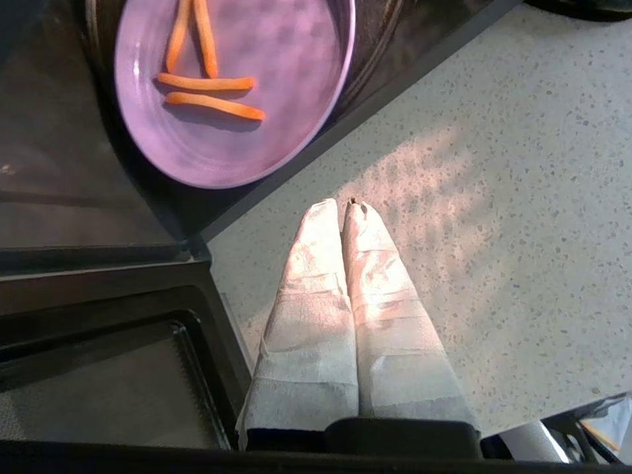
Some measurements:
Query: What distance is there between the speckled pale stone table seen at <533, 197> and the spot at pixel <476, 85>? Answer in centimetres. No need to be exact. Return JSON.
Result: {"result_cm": 9}
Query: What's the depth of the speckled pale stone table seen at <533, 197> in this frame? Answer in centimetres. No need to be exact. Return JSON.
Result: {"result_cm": 30}
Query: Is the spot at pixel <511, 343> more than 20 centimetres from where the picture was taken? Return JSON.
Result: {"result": true}
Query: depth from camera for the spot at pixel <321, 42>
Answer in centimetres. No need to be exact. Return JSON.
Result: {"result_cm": 29}
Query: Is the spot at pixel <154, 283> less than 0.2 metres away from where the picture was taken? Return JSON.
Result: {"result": false}
